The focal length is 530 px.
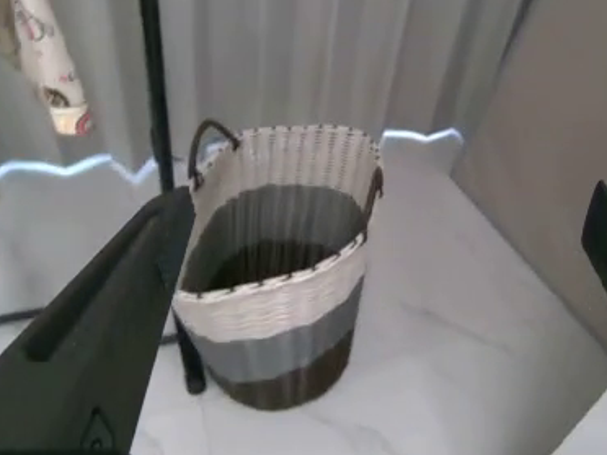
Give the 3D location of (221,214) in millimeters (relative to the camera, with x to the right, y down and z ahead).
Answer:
(-164, -27, 1080)

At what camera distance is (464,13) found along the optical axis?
64.16 inches

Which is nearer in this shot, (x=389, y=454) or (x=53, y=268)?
(x=389, y=454)

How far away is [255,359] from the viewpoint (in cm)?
88.5

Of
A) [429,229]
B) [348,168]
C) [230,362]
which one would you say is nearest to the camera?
[230,362]

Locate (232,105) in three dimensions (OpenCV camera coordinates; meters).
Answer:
(-0.209, -0.366, 1.584)

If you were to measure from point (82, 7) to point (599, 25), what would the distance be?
4.117 feet

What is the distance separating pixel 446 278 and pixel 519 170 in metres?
0.407

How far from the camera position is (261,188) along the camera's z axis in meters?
1.141

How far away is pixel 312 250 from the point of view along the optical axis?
1.268 m

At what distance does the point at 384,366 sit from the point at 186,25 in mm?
987

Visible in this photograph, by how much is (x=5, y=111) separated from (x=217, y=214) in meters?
0.751

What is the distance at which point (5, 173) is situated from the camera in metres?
1.526

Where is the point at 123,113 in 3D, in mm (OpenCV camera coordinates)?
(-496, -318, 1494)

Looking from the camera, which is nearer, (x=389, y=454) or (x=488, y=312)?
(x=389, y=454)

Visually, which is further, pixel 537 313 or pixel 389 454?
pixel 537 313

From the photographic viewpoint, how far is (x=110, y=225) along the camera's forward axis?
143.2 centimetres

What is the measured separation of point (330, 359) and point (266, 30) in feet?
3.056

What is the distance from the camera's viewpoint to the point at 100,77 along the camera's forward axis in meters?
1.416

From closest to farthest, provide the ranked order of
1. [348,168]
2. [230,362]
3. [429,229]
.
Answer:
[230,362], [348,168], [429,229]

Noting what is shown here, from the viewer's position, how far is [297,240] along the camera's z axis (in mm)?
1258

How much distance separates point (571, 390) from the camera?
1210mm

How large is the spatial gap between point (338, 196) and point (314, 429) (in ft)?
1.629
